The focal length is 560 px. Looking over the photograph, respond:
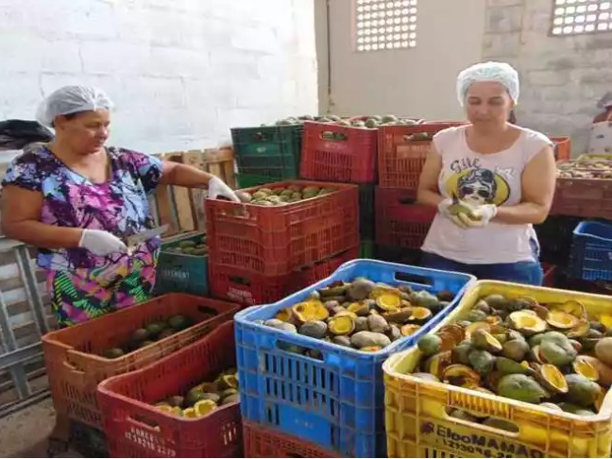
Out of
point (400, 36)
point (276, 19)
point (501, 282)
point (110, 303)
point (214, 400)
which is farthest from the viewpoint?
point (400, 36)

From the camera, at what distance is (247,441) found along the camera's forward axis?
56.3 inches

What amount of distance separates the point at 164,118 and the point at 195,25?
639mm

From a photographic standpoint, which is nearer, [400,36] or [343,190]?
[343,190]

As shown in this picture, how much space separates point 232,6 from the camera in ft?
11.9

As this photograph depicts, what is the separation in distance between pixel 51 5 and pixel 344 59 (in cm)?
452

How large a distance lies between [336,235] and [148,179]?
0.82m

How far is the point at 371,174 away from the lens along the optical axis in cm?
265

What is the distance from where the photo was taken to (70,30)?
2800mm

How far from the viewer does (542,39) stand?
5.48 metres

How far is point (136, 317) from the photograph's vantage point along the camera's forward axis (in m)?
2.28

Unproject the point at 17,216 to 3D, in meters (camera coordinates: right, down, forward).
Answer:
(-0.99, -0.04, 1.94)

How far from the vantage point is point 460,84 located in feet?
6.85

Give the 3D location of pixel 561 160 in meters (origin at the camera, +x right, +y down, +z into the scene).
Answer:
(1.79, -0.49, 3.82)

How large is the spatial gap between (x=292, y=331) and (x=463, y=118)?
17.3ft

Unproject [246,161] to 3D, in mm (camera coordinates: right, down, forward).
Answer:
(-323, -371, 3064)

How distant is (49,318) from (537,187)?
224 cm

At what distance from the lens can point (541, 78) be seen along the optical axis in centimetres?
557

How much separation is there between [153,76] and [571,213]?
253 cm

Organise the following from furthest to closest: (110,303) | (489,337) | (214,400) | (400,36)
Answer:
1. (400,36)
2. (110,303)
3. (214,400)
4. (489,337)

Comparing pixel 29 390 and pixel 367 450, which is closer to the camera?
pixel 367 450

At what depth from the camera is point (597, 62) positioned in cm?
527

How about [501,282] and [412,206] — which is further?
[412,206]
